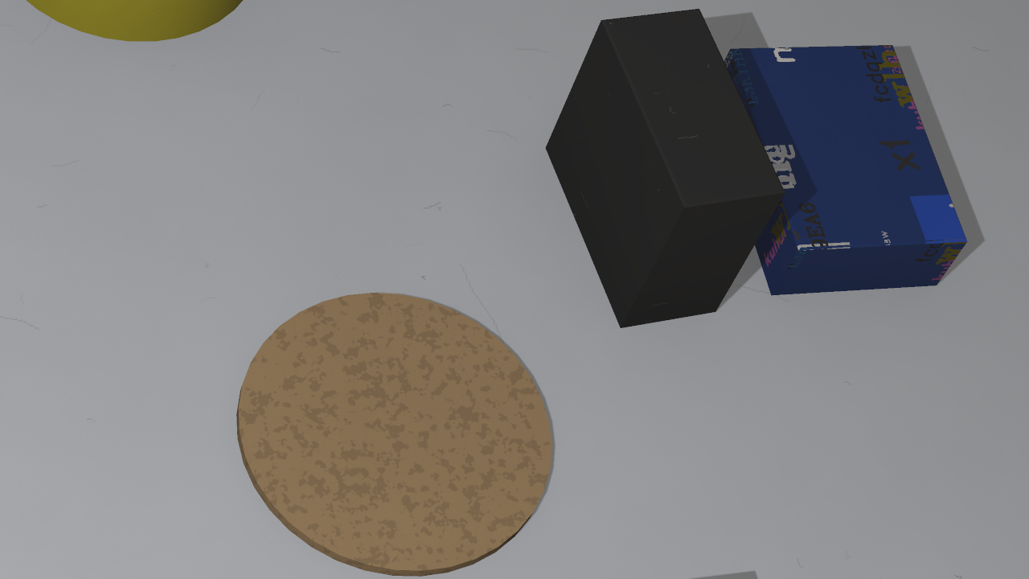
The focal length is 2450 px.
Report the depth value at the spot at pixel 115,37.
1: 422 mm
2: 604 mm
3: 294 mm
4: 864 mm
4
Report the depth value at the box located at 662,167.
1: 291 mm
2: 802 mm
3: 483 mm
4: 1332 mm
2
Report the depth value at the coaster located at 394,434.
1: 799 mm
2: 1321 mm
1
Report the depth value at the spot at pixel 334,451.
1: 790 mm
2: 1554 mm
1
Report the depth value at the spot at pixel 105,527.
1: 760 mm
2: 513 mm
1
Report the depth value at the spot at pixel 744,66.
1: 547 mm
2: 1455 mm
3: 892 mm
3
